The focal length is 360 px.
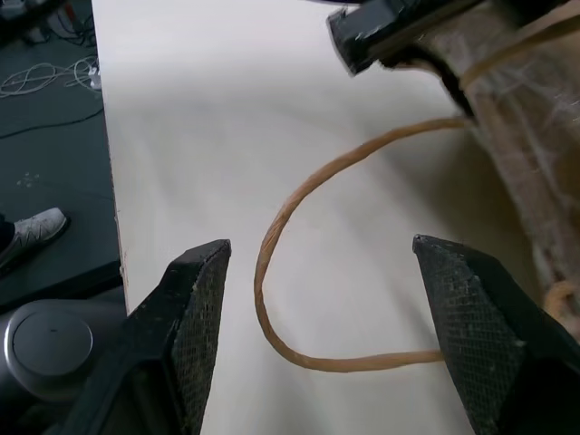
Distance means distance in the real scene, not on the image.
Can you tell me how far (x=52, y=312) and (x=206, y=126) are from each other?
0.20 m

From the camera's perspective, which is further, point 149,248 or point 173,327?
point 149,248

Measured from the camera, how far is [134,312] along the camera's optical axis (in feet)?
0.22

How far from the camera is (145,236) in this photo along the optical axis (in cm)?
19.1

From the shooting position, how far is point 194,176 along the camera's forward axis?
0.21m

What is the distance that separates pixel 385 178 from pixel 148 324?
0.536ft

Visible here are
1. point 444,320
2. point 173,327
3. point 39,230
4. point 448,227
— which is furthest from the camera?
point 39,230

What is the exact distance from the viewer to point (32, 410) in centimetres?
25.9

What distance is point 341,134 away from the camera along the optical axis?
22.1cm

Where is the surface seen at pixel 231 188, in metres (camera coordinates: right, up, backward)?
(-0.030, 0.017, -0.204)

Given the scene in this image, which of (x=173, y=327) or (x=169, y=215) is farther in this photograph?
(x=169, y=215)

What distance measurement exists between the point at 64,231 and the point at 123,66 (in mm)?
1024

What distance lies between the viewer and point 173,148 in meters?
0.23

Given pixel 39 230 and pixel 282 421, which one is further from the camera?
pixel 39 230

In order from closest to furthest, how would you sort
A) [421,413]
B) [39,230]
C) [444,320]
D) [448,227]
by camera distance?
1. [444,320]
2. [421,413]
3. [448,227]
4. [39,230]

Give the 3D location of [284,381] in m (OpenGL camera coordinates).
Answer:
(0.000, -0.064, -0.141)

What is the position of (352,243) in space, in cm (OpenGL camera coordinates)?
(3.4, -1.2, -17.7)

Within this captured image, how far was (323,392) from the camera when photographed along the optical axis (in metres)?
0.14

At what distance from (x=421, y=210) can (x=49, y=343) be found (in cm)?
28.6

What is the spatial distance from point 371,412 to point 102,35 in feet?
1.15

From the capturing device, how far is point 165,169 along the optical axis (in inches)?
8.52

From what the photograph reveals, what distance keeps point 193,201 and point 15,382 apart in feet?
0.63

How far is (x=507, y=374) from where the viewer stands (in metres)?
0.06
